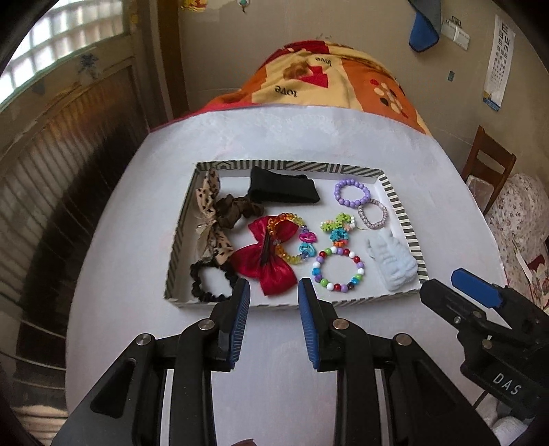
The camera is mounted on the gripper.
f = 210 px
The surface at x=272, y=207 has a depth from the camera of 31.6 cm.
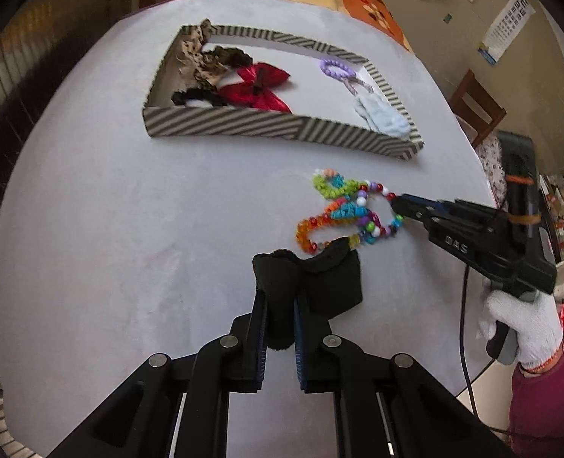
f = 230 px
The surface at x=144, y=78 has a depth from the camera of 20.7 cm.
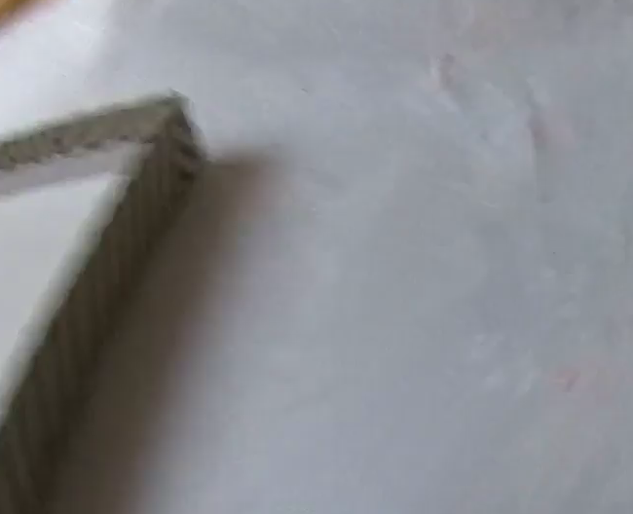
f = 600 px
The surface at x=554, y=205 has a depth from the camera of 21.8 cm.
